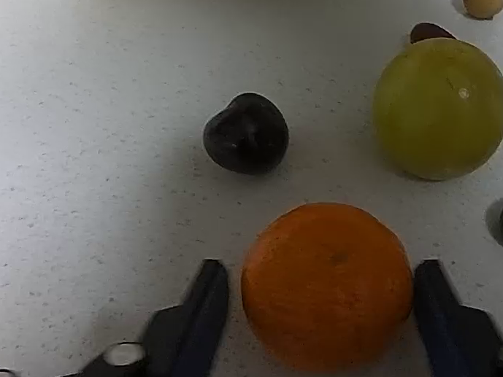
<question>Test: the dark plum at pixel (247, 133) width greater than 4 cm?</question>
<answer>no</answer>
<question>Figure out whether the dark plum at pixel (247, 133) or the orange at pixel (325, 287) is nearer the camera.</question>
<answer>Looking at the orange at pixel (325, 287) and the dark plum at pixel (247, 133), what sits nearer the lens is the orange.</answer>
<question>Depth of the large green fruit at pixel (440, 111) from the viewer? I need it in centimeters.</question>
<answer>The distance from the camera to the large green fruit at pixel (440, 111) comes out to 13.4 cm.</answer>
